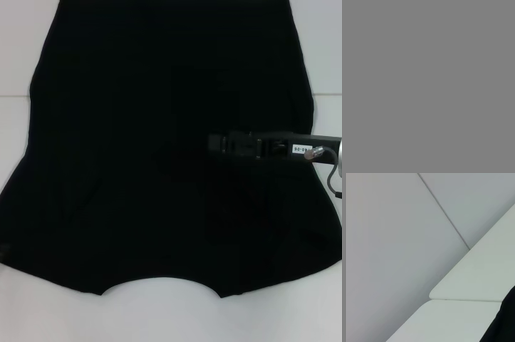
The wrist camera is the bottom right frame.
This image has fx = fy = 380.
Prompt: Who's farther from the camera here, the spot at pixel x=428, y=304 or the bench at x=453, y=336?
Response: the spot at pixel x=428, y=304

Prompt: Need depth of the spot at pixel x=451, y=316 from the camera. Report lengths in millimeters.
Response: 679 millimeters

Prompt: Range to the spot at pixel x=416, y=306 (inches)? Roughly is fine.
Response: 34 inches

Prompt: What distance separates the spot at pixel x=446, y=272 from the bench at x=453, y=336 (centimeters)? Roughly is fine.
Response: 31 centimeters

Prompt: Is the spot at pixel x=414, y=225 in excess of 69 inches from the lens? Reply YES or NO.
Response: NO

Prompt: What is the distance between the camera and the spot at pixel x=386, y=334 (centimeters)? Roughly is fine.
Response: 84 centimeters

